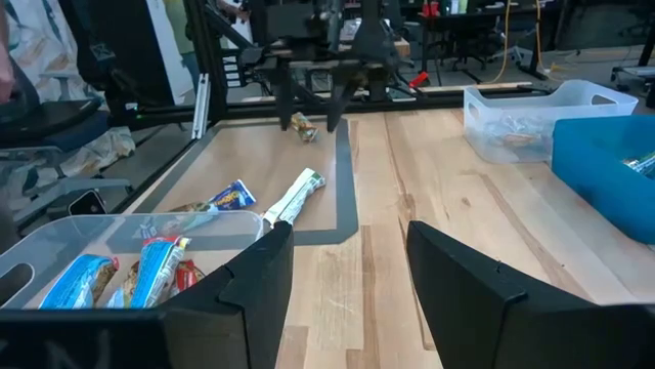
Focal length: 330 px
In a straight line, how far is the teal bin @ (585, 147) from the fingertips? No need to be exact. 387 mm
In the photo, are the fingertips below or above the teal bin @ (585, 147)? below
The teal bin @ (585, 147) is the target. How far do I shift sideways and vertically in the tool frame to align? 280 mm to the right, 36 mm down
